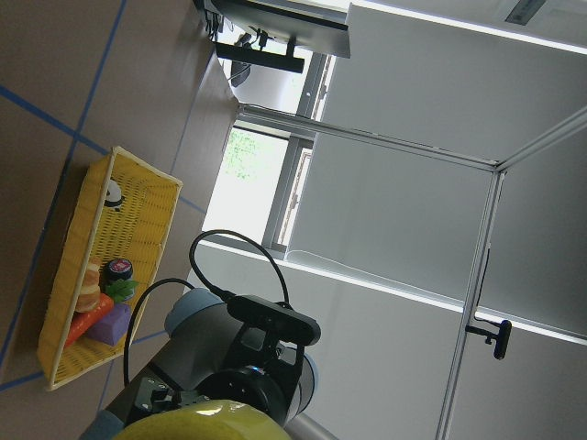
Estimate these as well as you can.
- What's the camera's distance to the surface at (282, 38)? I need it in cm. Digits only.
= 109.7
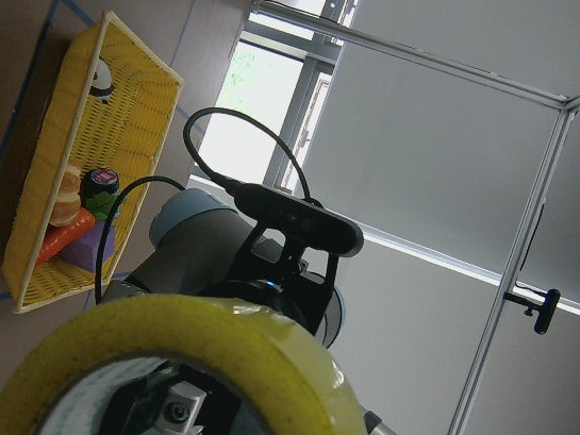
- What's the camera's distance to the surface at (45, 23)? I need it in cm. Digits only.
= 58.8
